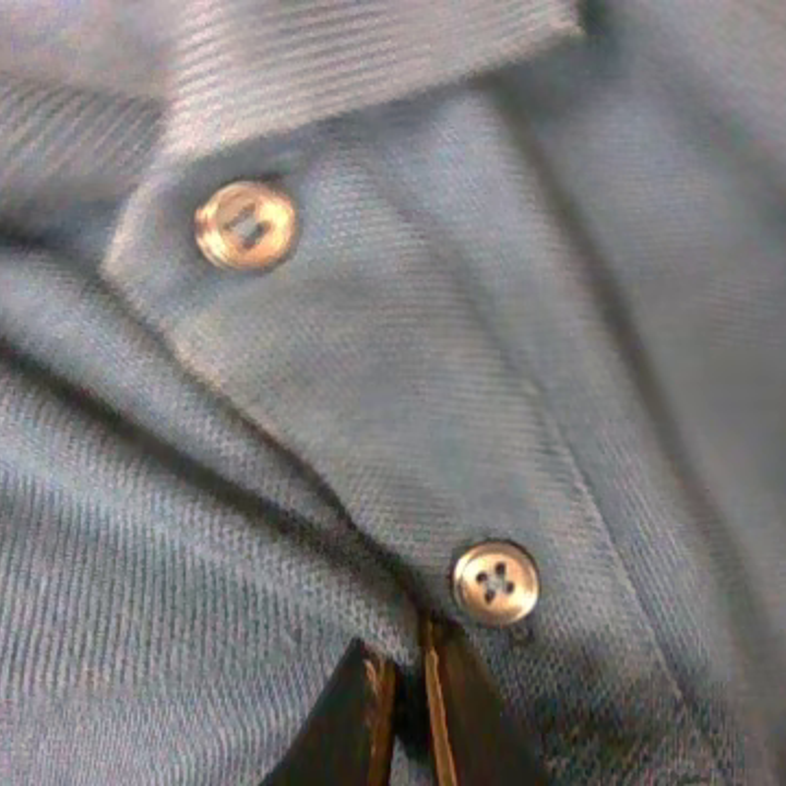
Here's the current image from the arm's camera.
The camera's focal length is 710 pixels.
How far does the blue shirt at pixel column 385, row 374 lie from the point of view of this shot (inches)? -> About 4.2 in from the camera.
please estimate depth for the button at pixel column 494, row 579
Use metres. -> It's about 0.100 m away.
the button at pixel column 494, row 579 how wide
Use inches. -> 0.5 in or so.
